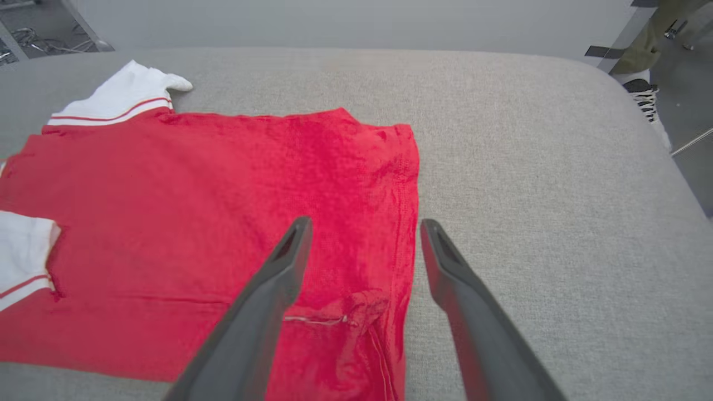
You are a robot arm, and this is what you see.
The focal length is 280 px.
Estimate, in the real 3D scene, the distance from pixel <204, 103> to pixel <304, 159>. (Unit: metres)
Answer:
0.160 meters
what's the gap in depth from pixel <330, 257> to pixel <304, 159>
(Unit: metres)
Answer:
0.045 meters
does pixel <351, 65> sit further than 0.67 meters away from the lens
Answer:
no
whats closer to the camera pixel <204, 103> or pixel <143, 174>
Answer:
pixel <143, 174>
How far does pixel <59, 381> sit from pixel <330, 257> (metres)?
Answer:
0.229 meters
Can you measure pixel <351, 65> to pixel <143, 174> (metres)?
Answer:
0.271 meters
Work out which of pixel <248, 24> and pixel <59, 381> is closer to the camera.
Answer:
pixel <59, 381>
